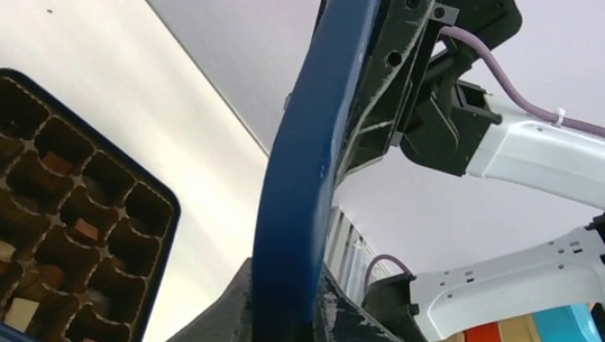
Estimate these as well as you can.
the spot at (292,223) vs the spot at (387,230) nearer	the spot at (292,223)
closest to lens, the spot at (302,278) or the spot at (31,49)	the spot at (302,278)
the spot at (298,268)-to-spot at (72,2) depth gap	46.3 cm
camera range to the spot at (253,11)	74.1 cm
